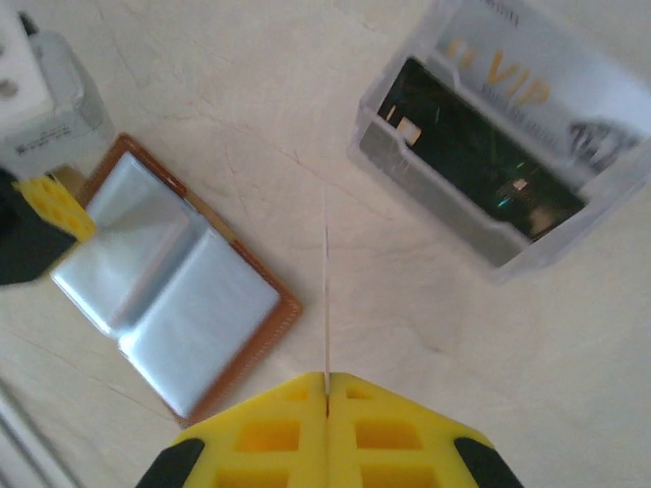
So how far away from us is the single card at [326, 286] in this picture?

About 22.2 cm

Distance of the spot at pixel [506, 445] from the lens?

About 20.3 cm

From the camera, how far is the spot at pixel [333, 216]?

About 22.0 cm

Which is closest to the camera between the spot at pixel [301, 66] and the spot at pixel [571, 229]?

The spot at pixel [571, 229]

If I'm looking through this camera, how far away is the spot at pixel [209, 259]?

About 22.5 cm

Is distance camera to the spot at pixel [124, 117] smaller than 11 cm? Yes or no?

No

For this image, is the spot at pixel [109, 167] less than 10 cm away from the camera? Yes or no?

No

